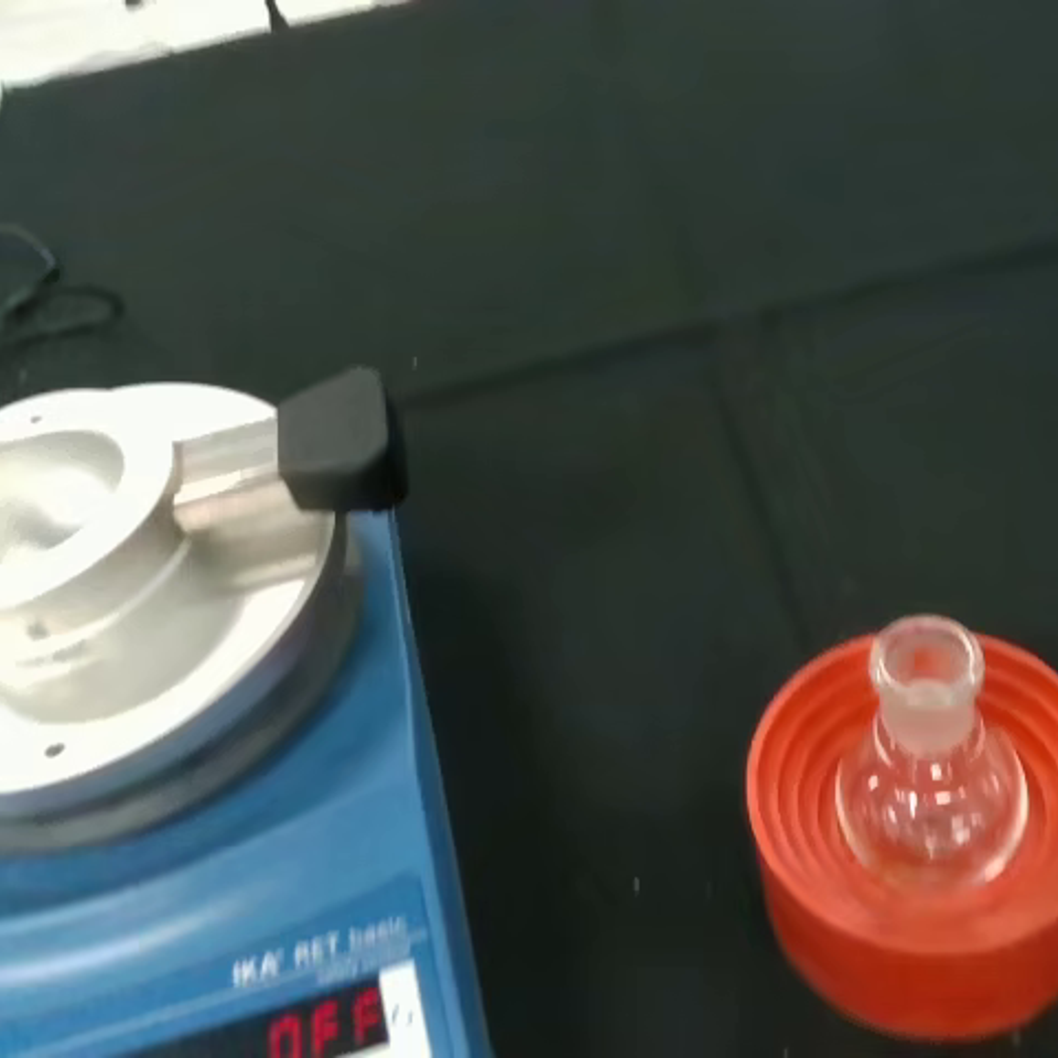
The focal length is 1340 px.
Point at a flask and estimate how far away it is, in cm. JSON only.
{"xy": [933, 770], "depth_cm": 33.1}
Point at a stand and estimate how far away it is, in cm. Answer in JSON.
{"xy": [942, 937], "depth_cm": 32.1}
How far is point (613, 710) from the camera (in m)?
0.431
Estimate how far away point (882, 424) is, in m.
0.505
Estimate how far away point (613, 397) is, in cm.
53.2
